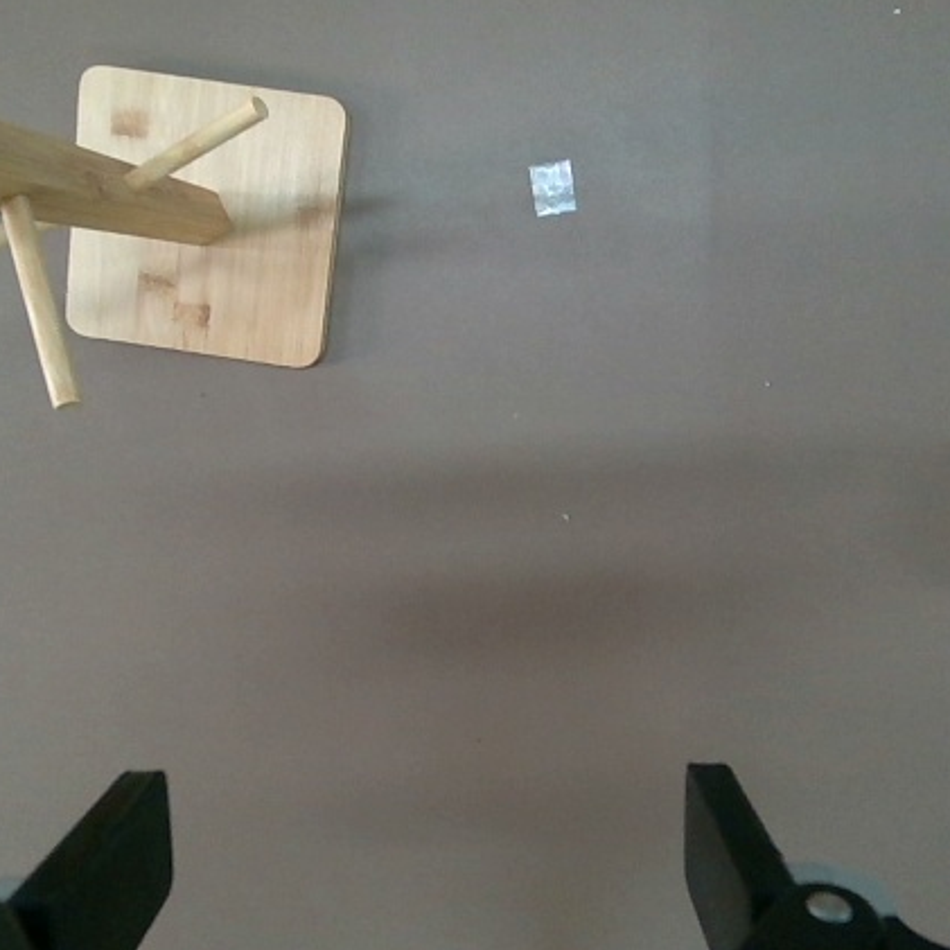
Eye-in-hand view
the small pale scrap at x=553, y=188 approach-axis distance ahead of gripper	36.9 cm
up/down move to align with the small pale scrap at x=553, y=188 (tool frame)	18.9 cm up
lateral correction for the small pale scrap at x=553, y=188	4.8 cm to the right
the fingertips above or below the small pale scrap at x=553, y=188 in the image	below
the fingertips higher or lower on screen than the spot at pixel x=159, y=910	higher
